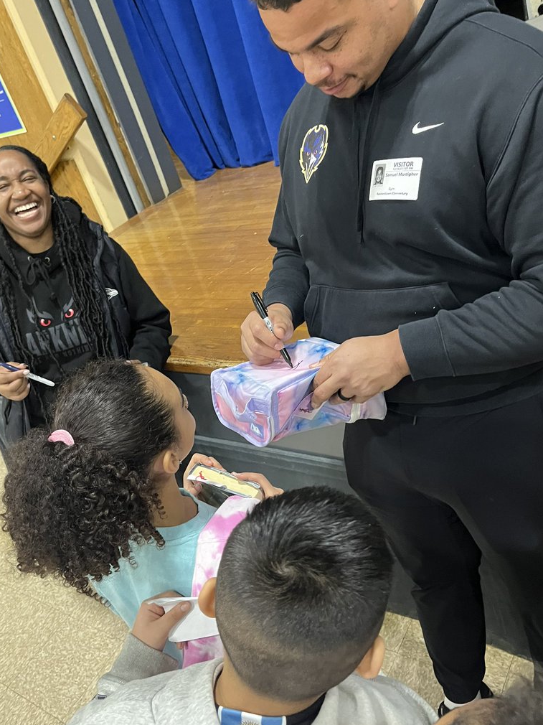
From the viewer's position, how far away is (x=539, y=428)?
90cm

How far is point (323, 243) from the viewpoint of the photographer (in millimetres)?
954

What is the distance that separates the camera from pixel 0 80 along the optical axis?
3217 millimetres

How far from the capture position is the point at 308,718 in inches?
26.6

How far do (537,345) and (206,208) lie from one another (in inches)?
103

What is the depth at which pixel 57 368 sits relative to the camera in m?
1.71

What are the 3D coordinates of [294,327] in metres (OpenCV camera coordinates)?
(0.04, -0.07, 1.08)

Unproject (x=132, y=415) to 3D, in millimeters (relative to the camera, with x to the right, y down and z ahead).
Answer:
(-260, 100, 1045)

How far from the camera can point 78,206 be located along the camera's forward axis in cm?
173

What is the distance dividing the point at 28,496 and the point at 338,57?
0.86 meters

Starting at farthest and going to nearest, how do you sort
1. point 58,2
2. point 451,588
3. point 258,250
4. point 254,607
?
point 58,2
point 258,250
point 451,588
point 254,607

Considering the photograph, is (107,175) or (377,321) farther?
(107,175)

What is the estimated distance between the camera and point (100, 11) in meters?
3.06

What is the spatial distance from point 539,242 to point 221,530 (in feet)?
2.41

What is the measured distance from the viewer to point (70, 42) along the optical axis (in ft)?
9.90

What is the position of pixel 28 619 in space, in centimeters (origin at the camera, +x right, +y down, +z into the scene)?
(-89, 94, 204)

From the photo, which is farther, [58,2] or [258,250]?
[58,2]

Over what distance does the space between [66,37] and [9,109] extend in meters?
0.58

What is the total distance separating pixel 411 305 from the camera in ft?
2.89

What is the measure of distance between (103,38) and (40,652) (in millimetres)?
3033

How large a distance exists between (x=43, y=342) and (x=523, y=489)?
4.41ft

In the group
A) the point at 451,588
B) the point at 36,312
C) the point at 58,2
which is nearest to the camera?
the point at 451,588

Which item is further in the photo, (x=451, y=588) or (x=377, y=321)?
(x=451, y=588)
